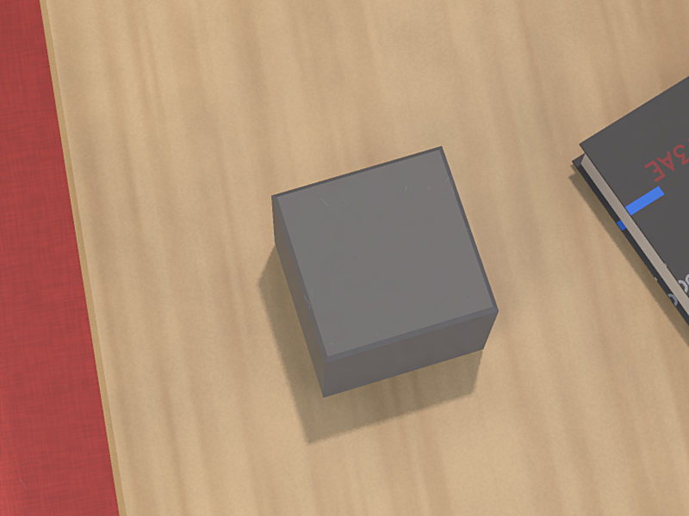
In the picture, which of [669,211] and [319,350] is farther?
[669,211]

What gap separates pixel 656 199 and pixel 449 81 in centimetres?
6.9

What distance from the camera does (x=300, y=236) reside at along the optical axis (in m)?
0.457

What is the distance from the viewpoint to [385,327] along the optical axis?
45.1 cm

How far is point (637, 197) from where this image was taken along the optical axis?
1.609 feet

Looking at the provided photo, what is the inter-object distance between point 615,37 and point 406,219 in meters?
0.103

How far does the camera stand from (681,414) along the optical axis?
1.615 feet

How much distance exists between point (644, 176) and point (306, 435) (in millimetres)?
114

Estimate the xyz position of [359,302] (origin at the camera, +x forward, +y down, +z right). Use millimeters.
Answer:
(452, 11, 4)

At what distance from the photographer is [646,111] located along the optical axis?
497 mm

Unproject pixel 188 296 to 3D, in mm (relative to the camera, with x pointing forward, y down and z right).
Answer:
(499, 10, -43)

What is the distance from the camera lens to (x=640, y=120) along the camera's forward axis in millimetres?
496

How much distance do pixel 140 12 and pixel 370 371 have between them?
0.127 metres

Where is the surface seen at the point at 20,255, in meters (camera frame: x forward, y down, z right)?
(1.154, -0.001, -0.204)

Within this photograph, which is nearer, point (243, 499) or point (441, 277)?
point (441, 277)

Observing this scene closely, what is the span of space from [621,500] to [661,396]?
0.030m

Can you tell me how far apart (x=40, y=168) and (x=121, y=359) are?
694mm

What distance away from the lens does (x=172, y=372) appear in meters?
0.493

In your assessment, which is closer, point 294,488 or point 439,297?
point 439,297

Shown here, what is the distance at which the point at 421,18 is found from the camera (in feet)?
1.712

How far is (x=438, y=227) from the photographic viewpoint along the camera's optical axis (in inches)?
18.03
